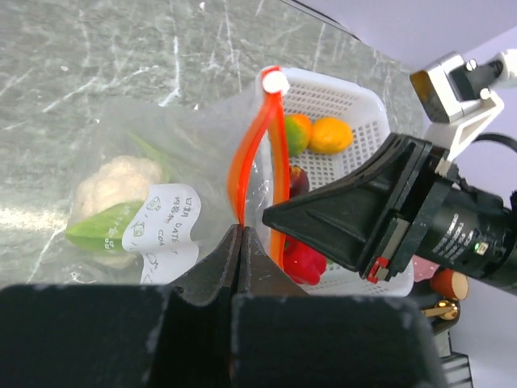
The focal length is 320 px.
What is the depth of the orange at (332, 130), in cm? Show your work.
Real span ≈ 6.1 cm
Edges: (329, 153), (334, 118)
Span in the image = sqrt((334 - 329)^2 + (153 - 118)^2) = 35 px
Depth = focal length * real span / span in the image = 320 * 6.1 / 35 = 55.8 cm
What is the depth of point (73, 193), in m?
0.381
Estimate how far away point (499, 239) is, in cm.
20.1
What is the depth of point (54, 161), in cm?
37.8
